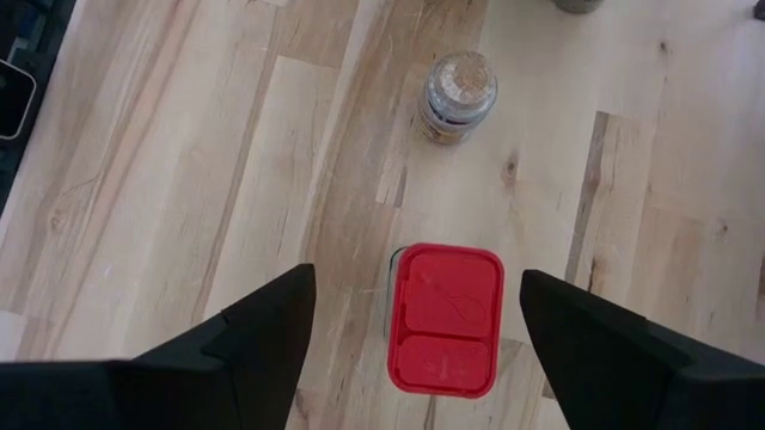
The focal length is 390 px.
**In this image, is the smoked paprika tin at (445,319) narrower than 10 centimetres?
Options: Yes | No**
Yes

